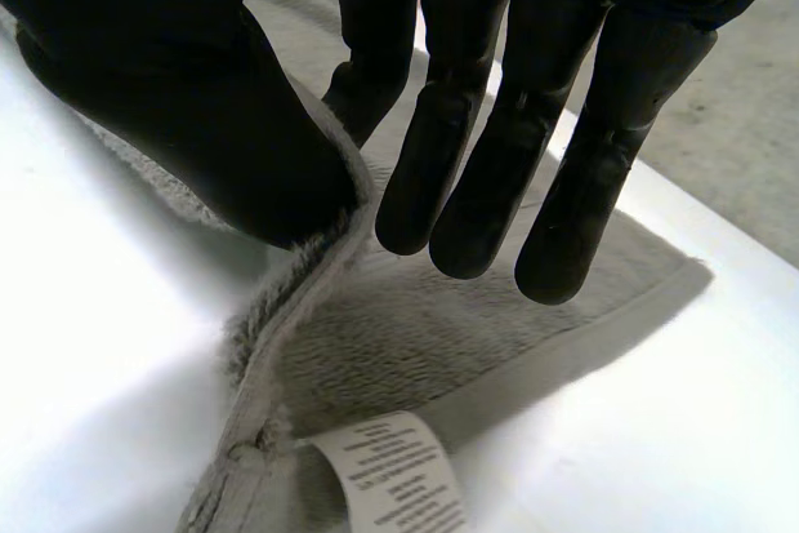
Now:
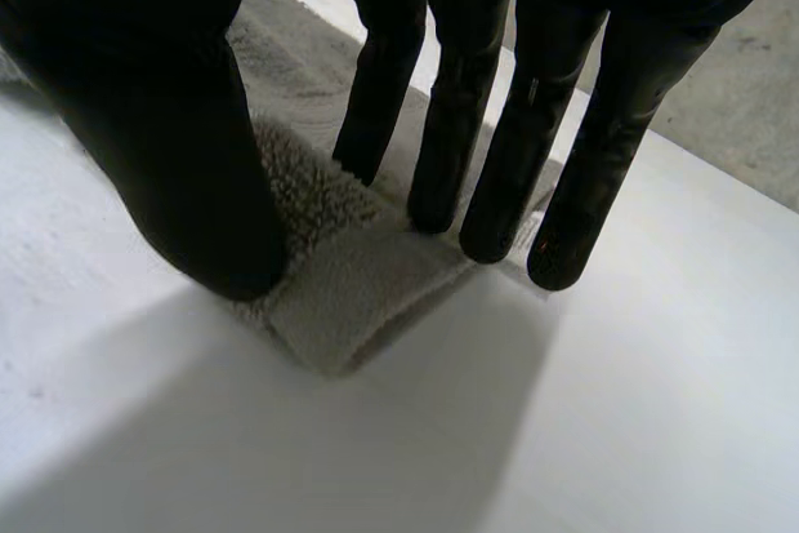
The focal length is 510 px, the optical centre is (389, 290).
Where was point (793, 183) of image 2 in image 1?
out of view
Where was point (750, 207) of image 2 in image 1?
out of view
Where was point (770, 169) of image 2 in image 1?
out of view
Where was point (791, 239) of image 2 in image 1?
out of view
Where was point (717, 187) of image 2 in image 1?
out of view
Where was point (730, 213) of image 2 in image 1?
out of view
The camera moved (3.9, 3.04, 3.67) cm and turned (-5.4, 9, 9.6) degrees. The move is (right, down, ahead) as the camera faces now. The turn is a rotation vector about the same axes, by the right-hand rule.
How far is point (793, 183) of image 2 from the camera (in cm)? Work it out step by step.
In image 1: out of view, so can't triangulate
Depth by eye: about 51.3 cm
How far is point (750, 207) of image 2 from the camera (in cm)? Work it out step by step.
In image 1: out of view, so can't triangulate
Depth by eye: about 48.0 cm
